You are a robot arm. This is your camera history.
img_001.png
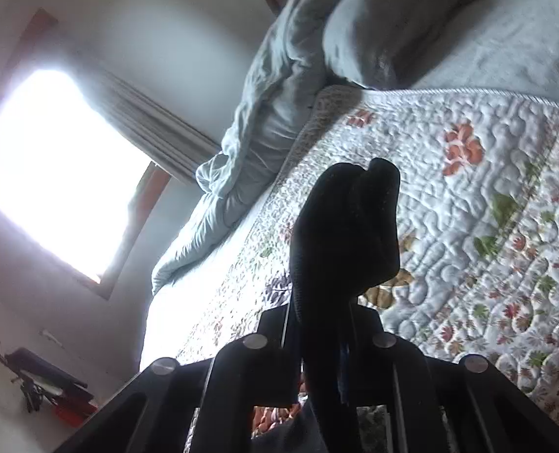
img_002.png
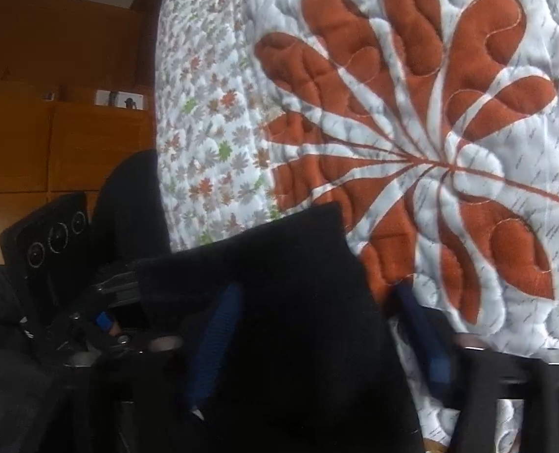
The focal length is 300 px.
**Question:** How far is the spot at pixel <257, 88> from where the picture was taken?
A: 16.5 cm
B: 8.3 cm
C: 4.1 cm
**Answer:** A

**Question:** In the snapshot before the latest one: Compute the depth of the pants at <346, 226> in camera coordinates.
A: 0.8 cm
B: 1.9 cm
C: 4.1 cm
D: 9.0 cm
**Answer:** D

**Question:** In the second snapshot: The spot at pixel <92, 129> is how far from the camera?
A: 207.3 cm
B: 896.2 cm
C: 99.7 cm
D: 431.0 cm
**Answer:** C

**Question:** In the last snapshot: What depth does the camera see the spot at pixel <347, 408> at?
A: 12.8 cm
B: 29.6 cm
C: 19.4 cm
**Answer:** A

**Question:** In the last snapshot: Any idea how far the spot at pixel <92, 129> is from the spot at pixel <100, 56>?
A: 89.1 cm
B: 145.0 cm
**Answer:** A

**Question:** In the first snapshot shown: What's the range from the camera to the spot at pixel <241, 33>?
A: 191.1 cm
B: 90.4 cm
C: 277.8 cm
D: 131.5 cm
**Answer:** A

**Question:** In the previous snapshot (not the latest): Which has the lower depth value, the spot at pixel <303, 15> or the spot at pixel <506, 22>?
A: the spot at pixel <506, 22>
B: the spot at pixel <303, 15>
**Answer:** A

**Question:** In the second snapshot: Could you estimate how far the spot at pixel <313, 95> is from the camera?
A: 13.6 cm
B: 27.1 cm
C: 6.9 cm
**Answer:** A

